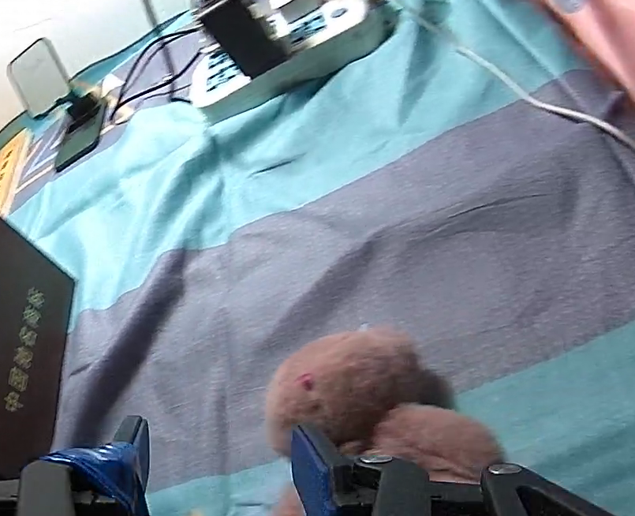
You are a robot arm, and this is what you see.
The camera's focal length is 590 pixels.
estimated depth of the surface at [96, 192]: 520 millimeters.
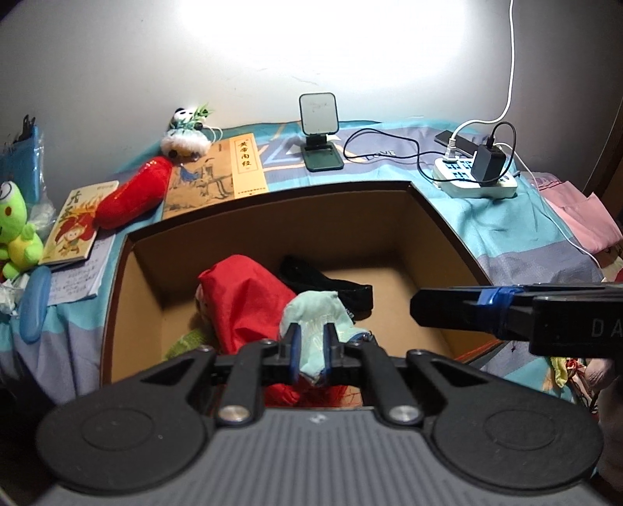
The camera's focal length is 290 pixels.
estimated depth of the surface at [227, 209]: 282 millimeters.
